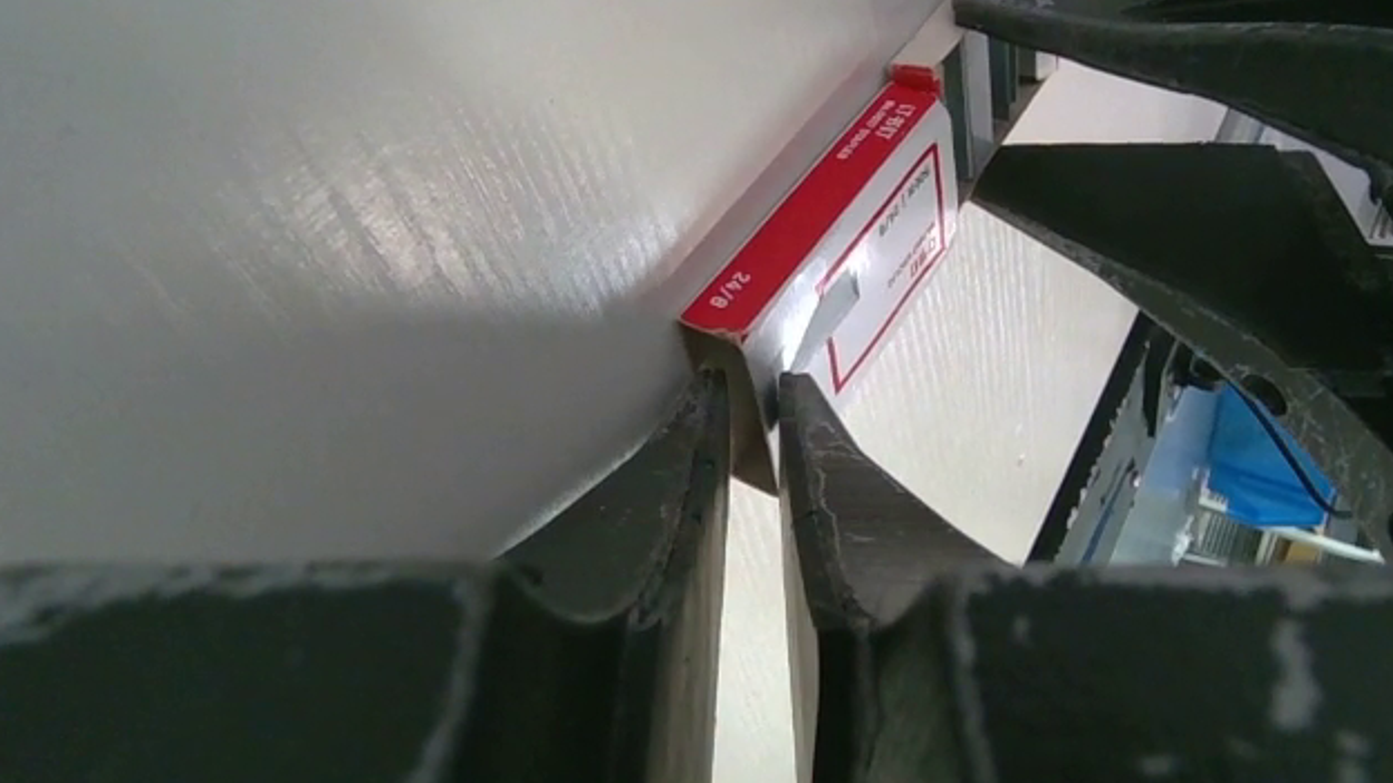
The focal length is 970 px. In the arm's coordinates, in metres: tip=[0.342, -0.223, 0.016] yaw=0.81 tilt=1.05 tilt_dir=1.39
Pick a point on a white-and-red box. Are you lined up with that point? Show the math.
White-and-red box: at (807, 297)
Spot straight below the gripper: (702, 378)
Error right in the picture ≈ 0.012 m
Error up in the picture ≈ 0.013 m
Picture right, in the arm's axes = (cos(yaw), sin(yaw)) = (cos(0.81), sin(0.81)) = (0.689, 0.724)
Picture up, in the arm's axes = (-sin(yaw), cos(yaw)) = (-0.724, 0.689)
Move = error right × picture right + error up × picture up = 0.012 × (0.689, 0.724) + 0.013 × (-0.724, 0.689) = (-0.001, 0.018) m
Target = tip + move = (0.342, -0.223) + (-0.001, 0.018) = (0.341, -0.205) m
Length of the move = √((-0.001)² + 0.018²) = 0.018 m
Lined up (within 0.02 m)? 0.018 < 0.02, so yes
